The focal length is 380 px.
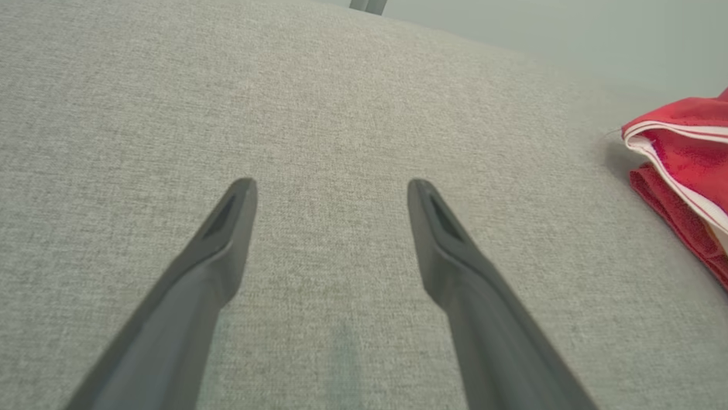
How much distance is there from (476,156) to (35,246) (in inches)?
8.50

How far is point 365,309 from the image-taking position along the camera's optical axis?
0.484ft

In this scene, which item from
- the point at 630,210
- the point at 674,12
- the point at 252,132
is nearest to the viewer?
the point at 252,132

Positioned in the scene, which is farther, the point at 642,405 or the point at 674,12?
the point at 674,12

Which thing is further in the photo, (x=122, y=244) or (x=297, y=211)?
(x=297, y=211)

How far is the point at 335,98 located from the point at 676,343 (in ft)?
0.688

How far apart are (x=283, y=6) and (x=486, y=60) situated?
0.601 feet

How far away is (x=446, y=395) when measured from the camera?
14.1cm

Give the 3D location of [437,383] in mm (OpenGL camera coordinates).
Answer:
(26, -63, -142)

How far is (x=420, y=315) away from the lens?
6.09 inches

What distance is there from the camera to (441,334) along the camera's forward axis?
0.504 ft

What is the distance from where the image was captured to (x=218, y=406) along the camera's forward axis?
0.371 feet

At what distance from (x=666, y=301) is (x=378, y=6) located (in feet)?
2.156

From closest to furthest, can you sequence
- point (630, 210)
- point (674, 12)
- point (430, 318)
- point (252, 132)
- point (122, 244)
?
point (122, 244) → point (430, 318) → point (252, 132) → point (630, 210) → point (674, 12)

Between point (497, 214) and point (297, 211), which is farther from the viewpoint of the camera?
point (497, 214)

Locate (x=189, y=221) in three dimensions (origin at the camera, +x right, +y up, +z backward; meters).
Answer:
(-0.068, -0.007, -0.142)

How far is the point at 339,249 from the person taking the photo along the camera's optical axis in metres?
0.159

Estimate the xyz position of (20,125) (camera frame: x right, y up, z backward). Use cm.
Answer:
(-14.4, 3.3, -13.9)

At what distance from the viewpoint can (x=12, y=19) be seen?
176 mm

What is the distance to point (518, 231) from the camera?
7.97 inches

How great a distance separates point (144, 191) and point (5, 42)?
0.412 feet

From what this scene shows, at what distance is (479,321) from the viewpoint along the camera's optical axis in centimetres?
7.6

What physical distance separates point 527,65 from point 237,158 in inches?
12.41
